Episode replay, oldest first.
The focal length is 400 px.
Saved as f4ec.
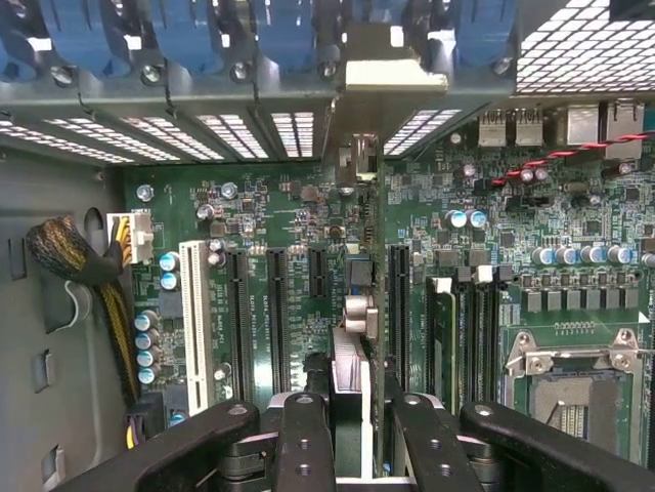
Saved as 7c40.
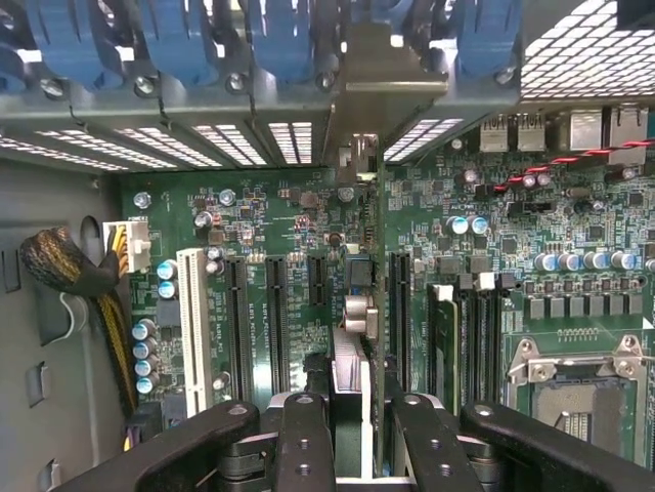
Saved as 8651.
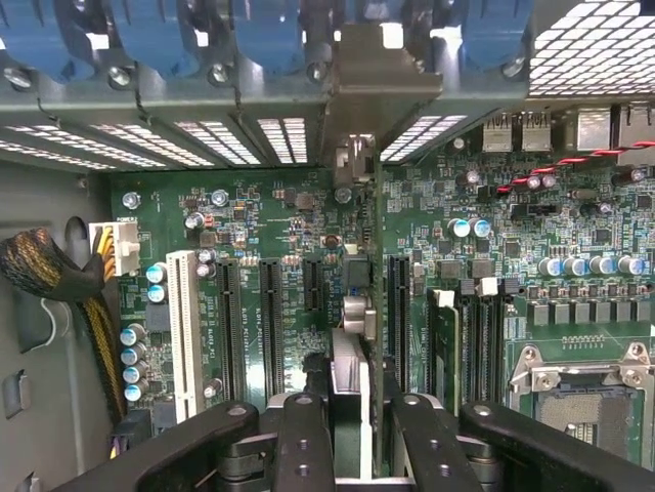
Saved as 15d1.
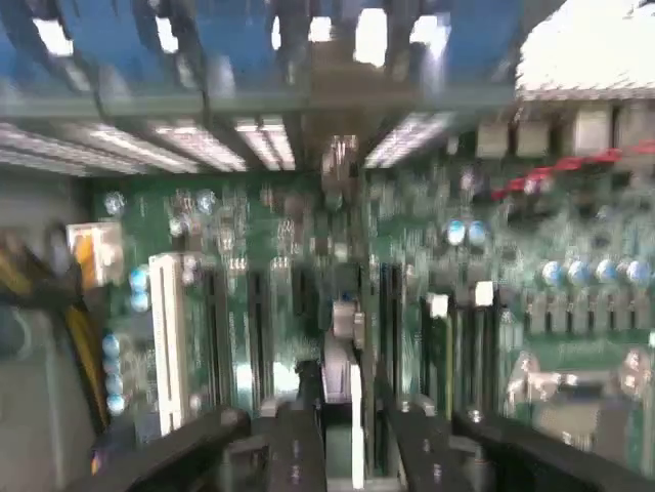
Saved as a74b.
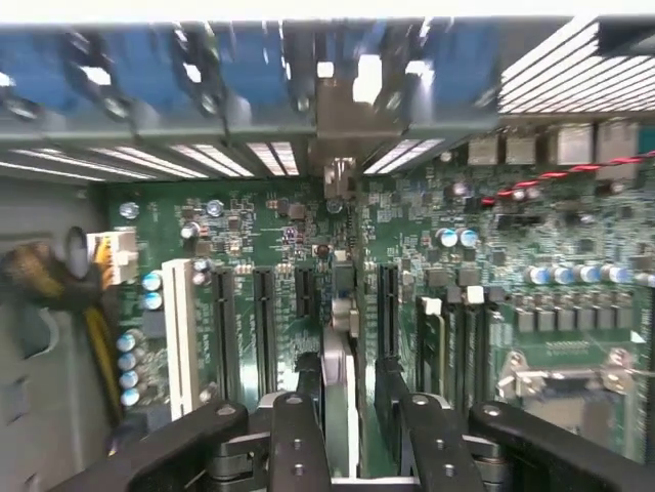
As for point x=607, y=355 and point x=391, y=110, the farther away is point x=607, y=355.
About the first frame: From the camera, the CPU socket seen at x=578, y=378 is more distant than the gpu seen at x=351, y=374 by ninety-two millimetres.
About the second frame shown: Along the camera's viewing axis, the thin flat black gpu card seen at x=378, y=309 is one hundred twenty-six millimetres out.
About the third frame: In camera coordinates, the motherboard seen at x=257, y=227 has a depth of one hundred ninety-five millimetres.
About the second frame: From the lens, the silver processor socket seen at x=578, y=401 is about two hundred thirteen millimetres away.
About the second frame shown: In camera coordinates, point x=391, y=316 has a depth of two hundred five millimetres.
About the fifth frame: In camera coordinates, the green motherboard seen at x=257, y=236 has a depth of two hundred one millimetres.
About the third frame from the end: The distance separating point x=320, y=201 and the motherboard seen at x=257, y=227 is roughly thirty-three millimetres.
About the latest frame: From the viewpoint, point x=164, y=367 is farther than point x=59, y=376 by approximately thirty-six millimetres.
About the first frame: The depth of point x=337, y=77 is ninety-five millimetres.
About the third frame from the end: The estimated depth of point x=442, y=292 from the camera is one hundred eighty-one millimetres.
